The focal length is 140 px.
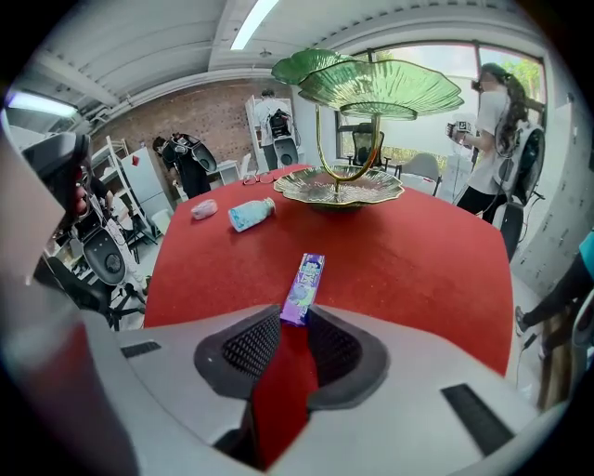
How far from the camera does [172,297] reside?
13.9 cm

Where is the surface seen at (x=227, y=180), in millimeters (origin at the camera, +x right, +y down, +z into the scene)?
(-1335, -1088, 2516)

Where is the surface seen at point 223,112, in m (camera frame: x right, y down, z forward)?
(-1.552, -2.640, 2.239)

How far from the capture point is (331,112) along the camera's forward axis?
7.860ft

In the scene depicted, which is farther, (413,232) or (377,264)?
(413,232)

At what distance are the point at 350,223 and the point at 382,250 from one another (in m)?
0.07

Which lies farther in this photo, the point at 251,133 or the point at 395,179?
the point at 251,133

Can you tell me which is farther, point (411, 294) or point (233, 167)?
point (233, 167)

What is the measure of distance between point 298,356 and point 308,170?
37.1 centimetres

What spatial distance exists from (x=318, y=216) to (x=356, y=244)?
0.09m

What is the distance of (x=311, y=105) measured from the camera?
2.51m

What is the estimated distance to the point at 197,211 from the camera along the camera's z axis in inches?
11.77

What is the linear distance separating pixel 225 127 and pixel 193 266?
3562 mm

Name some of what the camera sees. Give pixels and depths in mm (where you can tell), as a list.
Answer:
- leaf-shaped dish stand [339, 185]
- purple packet [309, 274]: 139 mm

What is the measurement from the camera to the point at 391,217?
0.715ft

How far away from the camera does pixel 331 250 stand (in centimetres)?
17.7

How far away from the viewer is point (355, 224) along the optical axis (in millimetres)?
214

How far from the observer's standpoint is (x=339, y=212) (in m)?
0.25
